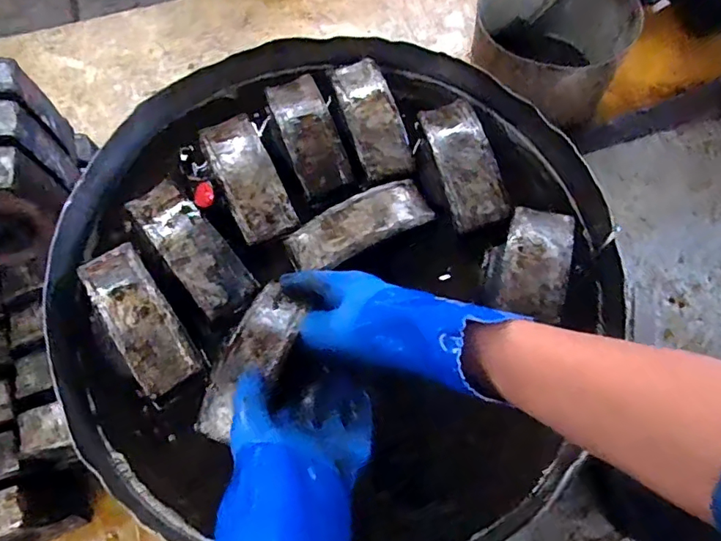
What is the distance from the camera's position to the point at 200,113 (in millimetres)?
643

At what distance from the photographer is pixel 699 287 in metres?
0.925

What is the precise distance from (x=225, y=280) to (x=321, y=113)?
0.702 feet

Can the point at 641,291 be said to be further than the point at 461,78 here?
Yes

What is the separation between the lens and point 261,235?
55.6 cm

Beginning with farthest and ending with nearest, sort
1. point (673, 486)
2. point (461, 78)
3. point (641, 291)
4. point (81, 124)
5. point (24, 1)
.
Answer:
point (24, 1) > point (81, 124) > point (641, 291) > point (461, 78) > point (673, 486)

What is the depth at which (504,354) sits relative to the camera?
0.355 metres

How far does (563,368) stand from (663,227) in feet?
2.545

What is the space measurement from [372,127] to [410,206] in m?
0.102

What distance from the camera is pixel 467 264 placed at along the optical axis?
0.549 metres

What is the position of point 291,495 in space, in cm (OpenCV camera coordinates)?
(-4.5, 14.8, 33.4)

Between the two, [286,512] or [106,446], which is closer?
[286,512]

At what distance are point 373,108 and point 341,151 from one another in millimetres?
60

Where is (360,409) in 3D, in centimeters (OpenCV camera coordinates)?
(0.0, 13.1, 48.2)

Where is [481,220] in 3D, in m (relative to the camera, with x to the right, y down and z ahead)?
(0.129, -0.054, 0.545)

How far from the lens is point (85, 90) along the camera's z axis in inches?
43.95

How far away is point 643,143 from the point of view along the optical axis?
975 mm

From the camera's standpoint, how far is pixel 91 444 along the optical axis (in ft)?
1.582

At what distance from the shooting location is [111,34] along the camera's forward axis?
117.1cm

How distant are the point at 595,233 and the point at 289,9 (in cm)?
94.5

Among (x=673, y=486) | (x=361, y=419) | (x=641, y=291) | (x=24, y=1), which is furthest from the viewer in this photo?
(x=24, y=1)

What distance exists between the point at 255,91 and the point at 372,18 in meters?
0.624

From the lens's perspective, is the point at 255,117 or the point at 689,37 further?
the point at 689,37
